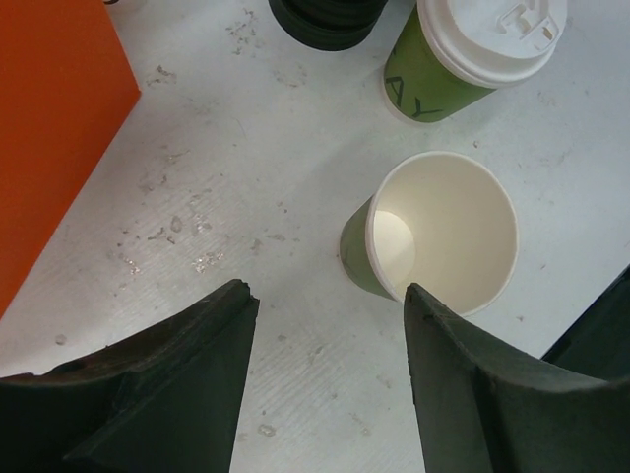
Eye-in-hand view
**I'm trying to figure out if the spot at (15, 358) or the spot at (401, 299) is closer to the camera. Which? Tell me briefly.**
That's the spot at (401, 299).

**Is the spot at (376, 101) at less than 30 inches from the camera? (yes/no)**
yes

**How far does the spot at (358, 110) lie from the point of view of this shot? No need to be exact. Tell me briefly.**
The camera is 13 inches from the spot at (358, 110).

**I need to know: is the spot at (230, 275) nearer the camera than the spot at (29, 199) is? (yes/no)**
no

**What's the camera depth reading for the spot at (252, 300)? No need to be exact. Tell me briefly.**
Somewhere near 6 inches.

